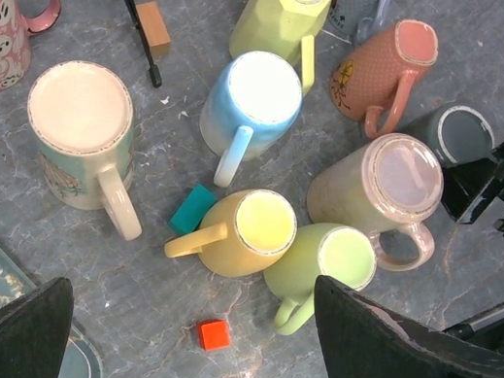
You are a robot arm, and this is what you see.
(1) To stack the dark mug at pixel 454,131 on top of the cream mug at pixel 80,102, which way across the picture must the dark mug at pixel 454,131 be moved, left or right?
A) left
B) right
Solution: A)
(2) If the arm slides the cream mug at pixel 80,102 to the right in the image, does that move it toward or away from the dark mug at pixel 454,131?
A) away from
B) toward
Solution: B)
